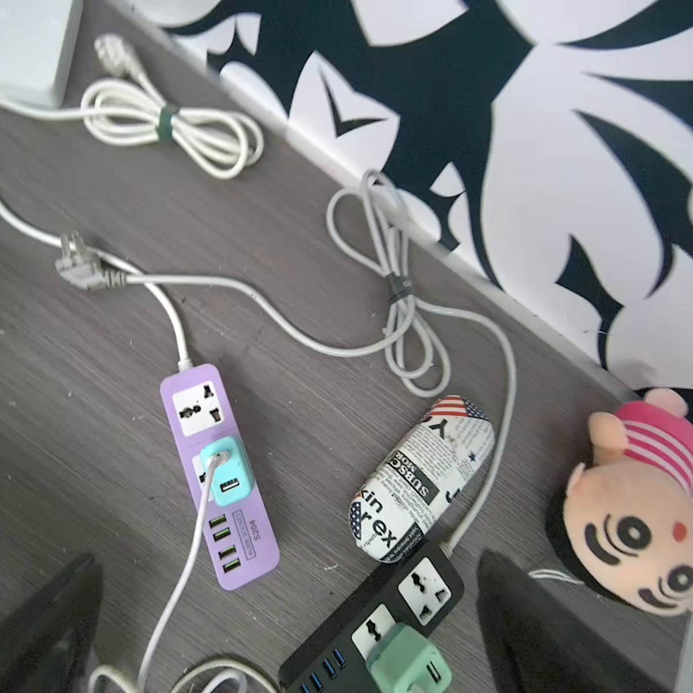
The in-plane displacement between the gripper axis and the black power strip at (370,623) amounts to 5cm right and 22cm down.
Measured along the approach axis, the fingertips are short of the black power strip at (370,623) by 12cm.
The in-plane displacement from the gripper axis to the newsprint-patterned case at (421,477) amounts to 10cm right and 15cm down.
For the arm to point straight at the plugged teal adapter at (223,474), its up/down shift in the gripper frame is 10cm down.
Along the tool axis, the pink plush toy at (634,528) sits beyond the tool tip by 15cm.
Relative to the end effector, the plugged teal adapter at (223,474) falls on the left.
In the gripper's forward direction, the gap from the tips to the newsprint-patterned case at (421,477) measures 18cm.
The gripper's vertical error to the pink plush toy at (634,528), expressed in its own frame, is 16cm down.
